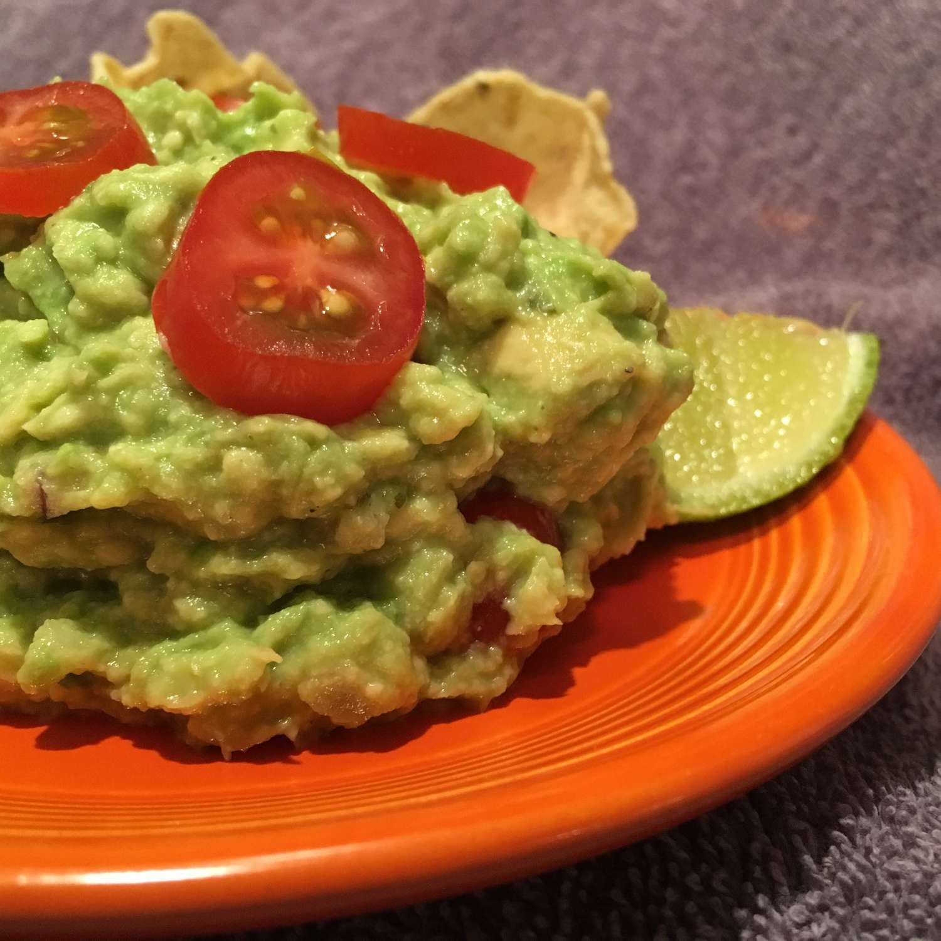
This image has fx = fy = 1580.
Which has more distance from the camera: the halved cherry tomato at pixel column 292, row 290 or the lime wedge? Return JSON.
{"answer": "lime wedge"}
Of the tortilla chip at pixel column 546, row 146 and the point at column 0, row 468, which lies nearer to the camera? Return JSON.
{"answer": "point at column 0, row 468"}
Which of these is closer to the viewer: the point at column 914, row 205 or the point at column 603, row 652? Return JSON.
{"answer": "point at column 603, row 652"}
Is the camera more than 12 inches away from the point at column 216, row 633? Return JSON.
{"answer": false}
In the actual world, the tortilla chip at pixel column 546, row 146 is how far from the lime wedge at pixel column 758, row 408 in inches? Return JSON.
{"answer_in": 1.8}
